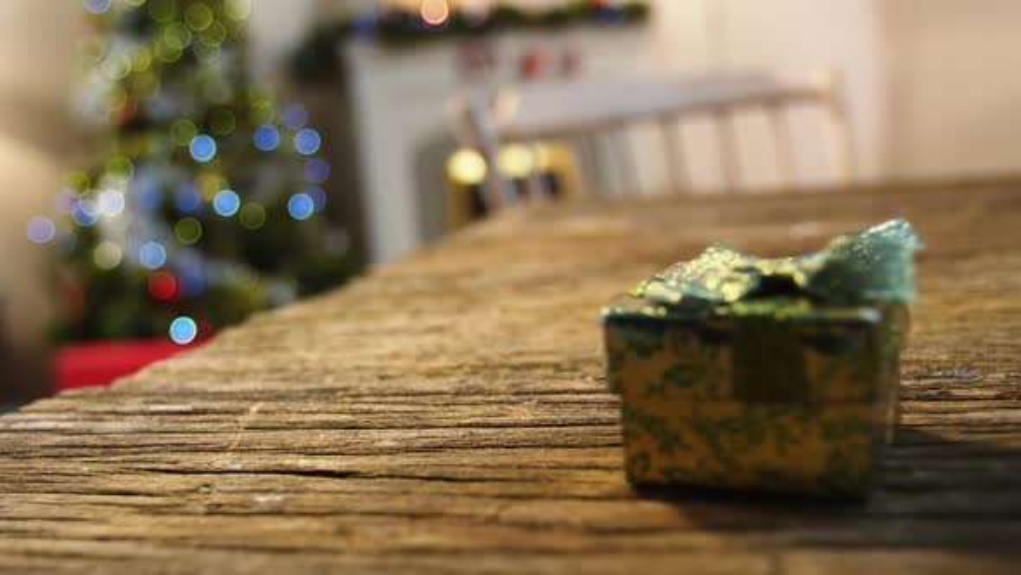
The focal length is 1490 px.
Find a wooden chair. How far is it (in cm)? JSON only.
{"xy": [642, 108], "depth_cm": 204.8}
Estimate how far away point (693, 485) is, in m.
1.02
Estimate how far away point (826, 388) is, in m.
0.99
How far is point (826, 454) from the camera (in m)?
1.00
